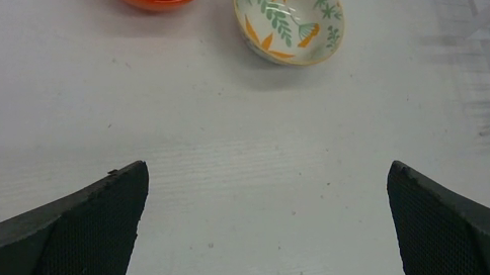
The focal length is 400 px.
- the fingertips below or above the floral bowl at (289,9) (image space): Below
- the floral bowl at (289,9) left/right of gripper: Right
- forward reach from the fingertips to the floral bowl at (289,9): 12 inches
